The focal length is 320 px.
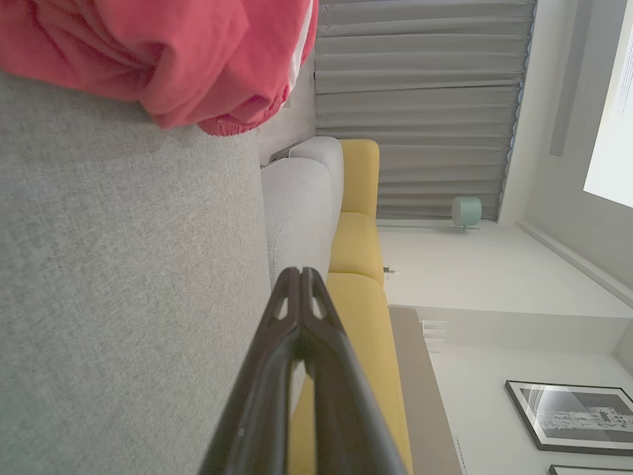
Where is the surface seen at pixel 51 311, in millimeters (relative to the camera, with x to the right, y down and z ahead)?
(-102, 28, 114)

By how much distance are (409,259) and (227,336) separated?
2.574m

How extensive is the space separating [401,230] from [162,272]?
10.991 ft

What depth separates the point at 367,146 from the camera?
2.783 metres

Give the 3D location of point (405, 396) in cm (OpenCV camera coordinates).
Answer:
(38.3, 68.7, 137.8)

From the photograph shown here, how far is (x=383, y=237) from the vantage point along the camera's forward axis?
3197mm

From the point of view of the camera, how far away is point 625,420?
4.914 ft

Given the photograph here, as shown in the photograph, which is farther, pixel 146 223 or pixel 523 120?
pixel 523 120

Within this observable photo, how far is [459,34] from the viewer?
3132mm

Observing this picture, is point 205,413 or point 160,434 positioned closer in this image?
point 160,434

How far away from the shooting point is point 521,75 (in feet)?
10.446

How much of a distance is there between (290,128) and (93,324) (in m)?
2.251

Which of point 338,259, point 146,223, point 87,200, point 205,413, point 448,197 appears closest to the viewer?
point 87,200

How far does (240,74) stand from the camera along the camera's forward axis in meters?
0.114

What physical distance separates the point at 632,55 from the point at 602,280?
1602 millimetres

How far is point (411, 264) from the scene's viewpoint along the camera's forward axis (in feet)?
8.535

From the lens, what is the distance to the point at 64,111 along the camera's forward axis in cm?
11.8

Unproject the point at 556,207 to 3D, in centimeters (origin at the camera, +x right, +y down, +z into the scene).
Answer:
(219.9, -27.4, 304.5)

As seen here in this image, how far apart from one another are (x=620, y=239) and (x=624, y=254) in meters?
0.115

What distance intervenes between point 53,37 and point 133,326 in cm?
12.6

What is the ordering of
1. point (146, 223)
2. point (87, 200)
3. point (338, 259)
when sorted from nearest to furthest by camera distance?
point (87, 200)
point (146, 223)
point (338, 259)

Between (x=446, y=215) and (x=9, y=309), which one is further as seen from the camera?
(x=446, y=215)

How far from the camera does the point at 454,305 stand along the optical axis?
2.027 meters
